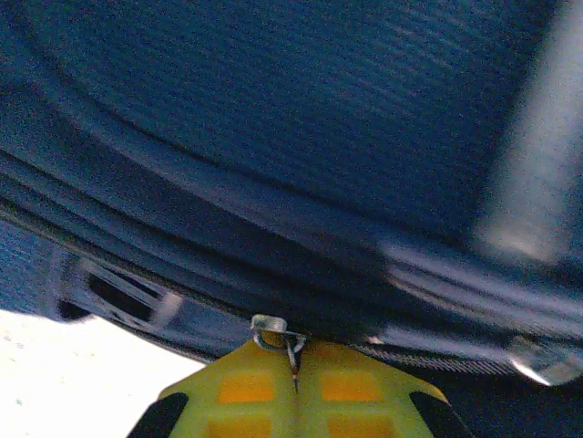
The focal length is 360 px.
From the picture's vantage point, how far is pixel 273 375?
0.229 ft

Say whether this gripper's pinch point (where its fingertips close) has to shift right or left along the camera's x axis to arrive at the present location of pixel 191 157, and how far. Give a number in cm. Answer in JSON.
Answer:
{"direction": "left", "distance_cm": 2.3}

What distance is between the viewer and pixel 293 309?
0.278 ft

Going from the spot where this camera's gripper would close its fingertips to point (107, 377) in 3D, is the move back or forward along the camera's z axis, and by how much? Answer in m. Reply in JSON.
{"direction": "forward", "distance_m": 0.083}

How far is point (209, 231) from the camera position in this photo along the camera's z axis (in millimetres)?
84

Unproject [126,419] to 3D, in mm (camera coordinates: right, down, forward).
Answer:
(-81, 96, 172)

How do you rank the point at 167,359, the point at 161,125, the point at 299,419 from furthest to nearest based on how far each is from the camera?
1. the point at 167,359
2. the point at 161,125
3. the point at 299,419

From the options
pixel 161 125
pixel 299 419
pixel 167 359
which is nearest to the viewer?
pixel 299 419

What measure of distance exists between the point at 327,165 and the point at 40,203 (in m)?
0.08

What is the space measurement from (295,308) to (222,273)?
0.02 meters

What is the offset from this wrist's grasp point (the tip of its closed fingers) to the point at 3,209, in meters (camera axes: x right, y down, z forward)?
(-0.079, -0.038, 0.002)

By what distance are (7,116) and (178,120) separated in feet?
0.14

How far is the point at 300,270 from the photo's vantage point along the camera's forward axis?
8.2 cm

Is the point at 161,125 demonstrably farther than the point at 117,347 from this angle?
No

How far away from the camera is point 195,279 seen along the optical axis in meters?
0.09

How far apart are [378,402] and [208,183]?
5.4 centimetres

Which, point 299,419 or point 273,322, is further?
point 273,322

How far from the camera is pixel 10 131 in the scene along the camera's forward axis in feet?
0.28

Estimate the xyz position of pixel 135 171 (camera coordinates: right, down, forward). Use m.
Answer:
(-0.037, -0.012, 0.083)

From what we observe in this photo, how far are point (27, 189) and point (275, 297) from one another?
72 millimetres

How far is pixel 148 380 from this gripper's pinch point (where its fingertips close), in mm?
115

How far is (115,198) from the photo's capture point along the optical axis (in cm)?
8.6

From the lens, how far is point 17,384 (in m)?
0.18

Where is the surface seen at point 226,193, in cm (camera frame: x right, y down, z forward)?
(-1.4, -0.6, 7.6)

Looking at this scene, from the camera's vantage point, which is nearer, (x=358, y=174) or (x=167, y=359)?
(x=358, y=174)

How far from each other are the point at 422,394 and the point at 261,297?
1.59 inches

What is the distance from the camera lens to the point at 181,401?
0.200 feet
